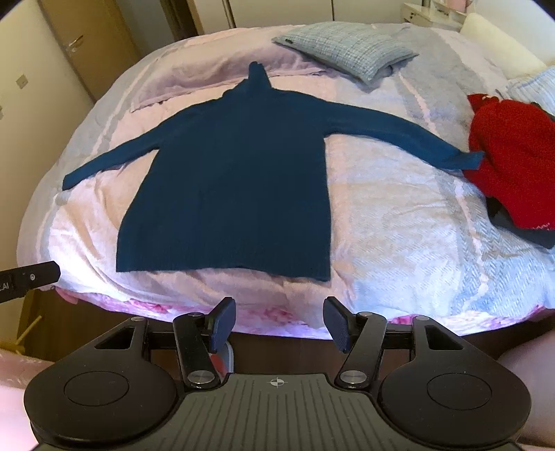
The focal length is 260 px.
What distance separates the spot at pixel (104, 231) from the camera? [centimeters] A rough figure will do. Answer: 53 cm
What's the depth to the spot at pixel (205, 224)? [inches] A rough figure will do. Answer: 19 in
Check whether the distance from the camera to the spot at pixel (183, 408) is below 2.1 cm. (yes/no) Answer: no
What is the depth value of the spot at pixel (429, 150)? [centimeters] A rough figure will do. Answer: 50 cm
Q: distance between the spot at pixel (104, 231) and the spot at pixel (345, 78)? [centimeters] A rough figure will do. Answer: 81 cm
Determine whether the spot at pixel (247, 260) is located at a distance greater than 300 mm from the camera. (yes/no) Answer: yes
